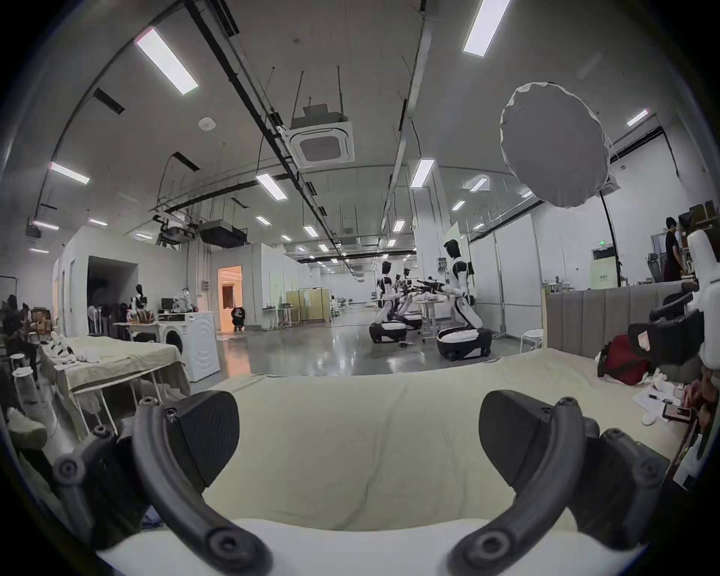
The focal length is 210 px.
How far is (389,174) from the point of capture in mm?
6477

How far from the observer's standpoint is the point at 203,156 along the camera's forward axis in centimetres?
418.6

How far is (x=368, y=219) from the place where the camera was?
874.1 cm

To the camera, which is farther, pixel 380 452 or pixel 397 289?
pixel 397 289

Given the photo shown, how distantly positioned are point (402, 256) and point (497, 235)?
17.911 ft

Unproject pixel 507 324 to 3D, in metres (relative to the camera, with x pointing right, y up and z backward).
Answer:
(2.401, -0.584, -2.906)

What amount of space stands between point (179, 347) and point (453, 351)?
3375 mm

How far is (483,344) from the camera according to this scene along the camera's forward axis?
231.8 centimetres

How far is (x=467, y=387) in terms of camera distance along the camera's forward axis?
2.570 feet

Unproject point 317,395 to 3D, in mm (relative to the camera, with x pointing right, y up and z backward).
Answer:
(-192, -482, -875)

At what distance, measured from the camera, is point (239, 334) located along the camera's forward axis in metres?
5.97

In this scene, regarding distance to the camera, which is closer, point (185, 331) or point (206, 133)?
point (185, 331)

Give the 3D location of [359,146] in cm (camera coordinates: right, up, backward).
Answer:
(-2.3, 398.6, -510.5)

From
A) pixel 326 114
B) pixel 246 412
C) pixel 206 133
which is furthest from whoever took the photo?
pixel 206 133

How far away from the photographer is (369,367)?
9.051 ft

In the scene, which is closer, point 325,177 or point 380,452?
point 380,452

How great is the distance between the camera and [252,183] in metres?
4.10

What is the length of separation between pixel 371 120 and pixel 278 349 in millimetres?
5699

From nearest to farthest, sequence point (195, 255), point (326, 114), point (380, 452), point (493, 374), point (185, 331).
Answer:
point (380, 452)
point (493, 374)
point (185, 331)
point (326, 114)
point (195, 255)

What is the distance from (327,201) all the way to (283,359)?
258.98 inches

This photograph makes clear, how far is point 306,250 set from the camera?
8.68 m

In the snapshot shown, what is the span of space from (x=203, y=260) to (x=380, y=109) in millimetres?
7441

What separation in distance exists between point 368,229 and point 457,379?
27.929 feet
